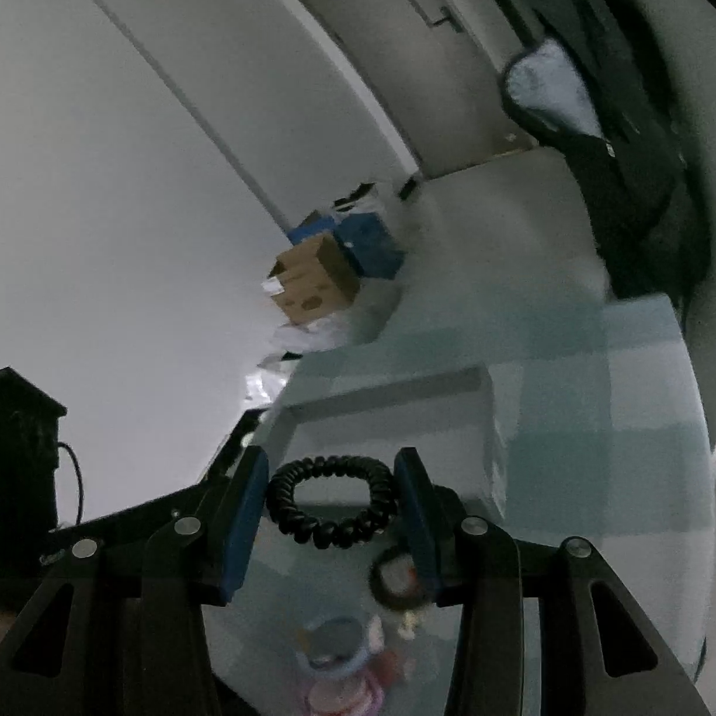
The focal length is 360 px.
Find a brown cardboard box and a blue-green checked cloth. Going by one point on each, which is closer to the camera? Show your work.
Brown cardboard box: at (311, 282), depth ≈ 120.7 cm
Blue-green checked cloth: at (597, 395), depth ≈ 20.9 cm
Compare the depths: 20.9 < 120.7
Closer to the camera: blue-green checked cloth
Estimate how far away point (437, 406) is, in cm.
26.0
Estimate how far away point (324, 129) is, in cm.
169.6
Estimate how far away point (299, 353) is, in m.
1.342
